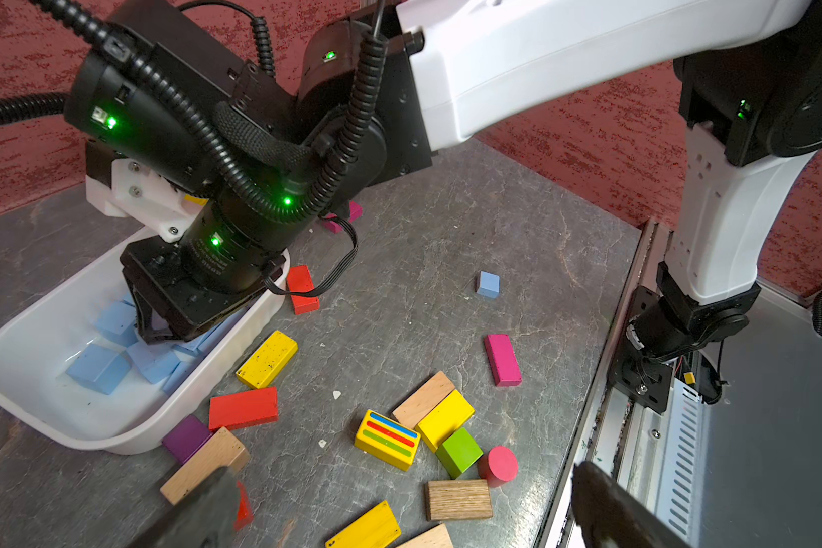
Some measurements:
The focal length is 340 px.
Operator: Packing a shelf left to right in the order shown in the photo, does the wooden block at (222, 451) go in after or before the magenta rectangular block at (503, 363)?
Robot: Before.
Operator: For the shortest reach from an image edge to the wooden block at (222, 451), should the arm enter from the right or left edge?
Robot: Left.
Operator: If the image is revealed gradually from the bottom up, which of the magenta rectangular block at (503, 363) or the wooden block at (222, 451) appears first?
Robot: The wooden block.
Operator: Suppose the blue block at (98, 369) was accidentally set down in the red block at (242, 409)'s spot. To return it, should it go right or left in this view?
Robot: Left.
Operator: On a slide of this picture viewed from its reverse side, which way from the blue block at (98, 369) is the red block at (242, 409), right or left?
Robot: Left.
